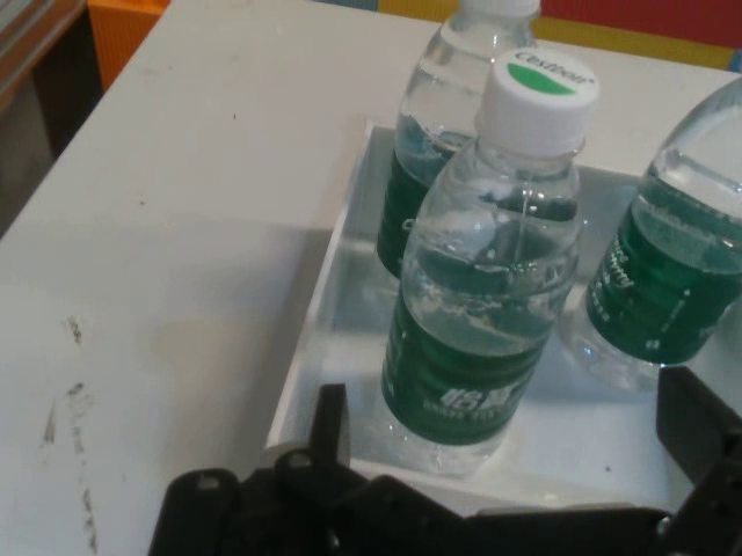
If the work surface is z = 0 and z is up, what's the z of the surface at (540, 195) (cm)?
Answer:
15.4 cm
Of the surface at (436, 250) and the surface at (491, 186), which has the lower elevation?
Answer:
the surface at (436, 250)
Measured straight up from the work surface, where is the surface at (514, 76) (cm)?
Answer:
18.8 cm
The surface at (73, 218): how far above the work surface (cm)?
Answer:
0.0 cm
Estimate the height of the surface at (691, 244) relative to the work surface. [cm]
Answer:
10.4 cm
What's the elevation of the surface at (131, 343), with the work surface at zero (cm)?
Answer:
0.0 cm
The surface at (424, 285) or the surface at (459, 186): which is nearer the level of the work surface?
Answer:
the surface at (424, 285)
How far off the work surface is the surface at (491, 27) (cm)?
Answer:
16.4 cm
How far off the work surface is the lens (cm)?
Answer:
28.6 cm
